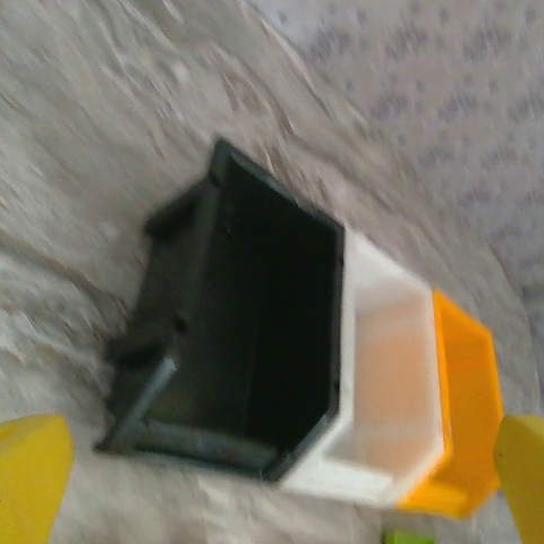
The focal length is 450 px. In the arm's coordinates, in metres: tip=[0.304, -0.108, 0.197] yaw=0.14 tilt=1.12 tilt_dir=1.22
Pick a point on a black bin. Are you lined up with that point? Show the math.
Black bin: pixel (227, 356)
Going straight down, the gripper lands at: (18, 471)
Error right in the image ~ 0.117 m
Error up in the image ~ 0.080 m
Image right, in the arm's axes = (cos(yaw), sin(yaw)) = (cos(0.14), sin(0.14)) = (0.990, 0.140)
Image up, in the arm's axes = (-sin(yaw), cos(yaw)) = (-0.140, 0.990)
Move = error right * image right + error up * image up = 0.117 * (0.990, 0.140) + 0.080 * (-0.140, 0.990) = (0.105, 0.096) m
Target = tip + move = (0.304, -0.108) + (0.105, 0.096) = (0.409, -0.012) m
Length of the move = sqrt(0.105**2 + 0.096**2) = 0.142 m
Lined up (within 0.02 m)? 0.142 >= 0.02, so no
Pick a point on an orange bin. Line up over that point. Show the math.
Orange bin: pixel (464, 481)
Going straight down, the gripper lands at: (18, 471)
Error right in the image ~ 0.378 m
Error up in the image ~ 0.004 m
Image right, in the arm's axes = (cos(yaw), sin(yaw)) = (cos(0.14), sin(0.14)) = (0.990, 0.140)
Image up, in the arm's axes = (-sin(yaw), cos(yaw)) = (-0.140, 0.990)
Move = error right * image right + error up * image up = 0.378 * (0.990, 0.140) + 0.004 * (-0.140, 0.990) = (0.374, 0.057) m
Target = tip + move = (0.304, -0.108) + (0.374, 0.057) = (0.678, -0.051) m
Length of the move = sqrt(0.374**2 + 0.057**2) = 0.378 m
Lined up already (within 0.02 m)? 0.378 >= 0.02, so no
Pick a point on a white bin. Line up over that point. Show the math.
White bin: pixel (382, 442)
Going straight down, the gripper lands at: (18, 471)
Error right in the image ~ 0.259 m
Error up in the image ~ 0.030 m
Image right, in the arm's axes = (cos(yaw), sin(yaw)) = (cos(0.14), sin(0.14)) = (0.990, 0.140)
Image up, in the arm's axes = (-sin(yaw), cos(yaw)) = (-0.140, 0.990)
Move = error right * image right + error up * image up = 0.259 * (0.990, 0.140) + 0.030 * (-0.140, 0.990) = (0.252, 0.066) m
Target = tip + move = (0.304, -0.108) + (0.252, 0.066) = (0.556, -0.042) m
Length of the move = sqrt(0.252**2 + 0.066**2) = 0.260 m
Lined up already (within 0.02 m)? 0.260 >= 0.02, so no
